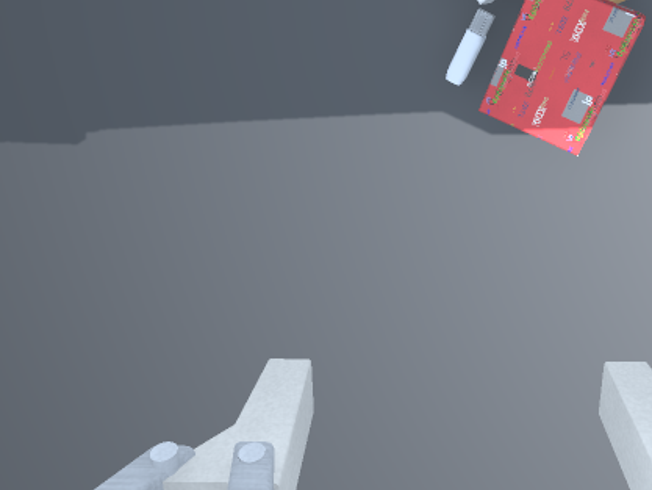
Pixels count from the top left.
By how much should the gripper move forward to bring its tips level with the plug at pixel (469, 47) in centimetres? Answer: ~31.7 cm
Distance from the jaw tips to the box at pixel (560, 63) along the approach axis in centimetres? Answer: ~25.0 cm
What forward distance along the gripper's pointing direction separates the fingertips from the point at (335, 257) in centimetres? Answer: ~36.3 cm
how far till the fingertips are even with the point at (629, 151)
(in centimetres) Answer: ~29.2 cm
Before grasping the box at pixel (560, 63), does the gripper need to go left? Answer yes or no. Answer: No
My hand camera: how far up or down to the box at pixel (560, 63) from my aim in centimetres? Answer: 3.4 cm up
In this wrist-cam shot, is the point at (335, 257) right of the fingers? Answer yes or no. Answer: No
